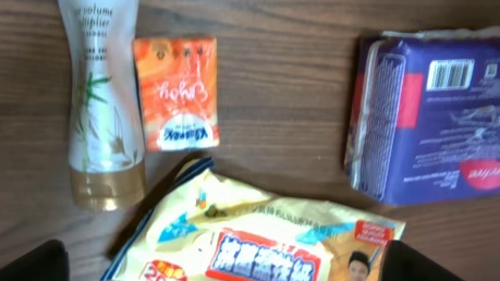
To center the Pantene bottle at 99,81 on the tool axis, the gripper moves 6.3 centimeters left and 1.5 centimeters up.
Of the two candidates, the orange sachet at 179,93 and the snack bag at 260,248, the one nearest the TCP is the orange sachet.
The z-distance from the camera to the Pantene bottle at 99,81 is 18.9 centimeters.
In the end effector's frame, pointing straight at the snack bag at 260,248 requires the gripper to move down.
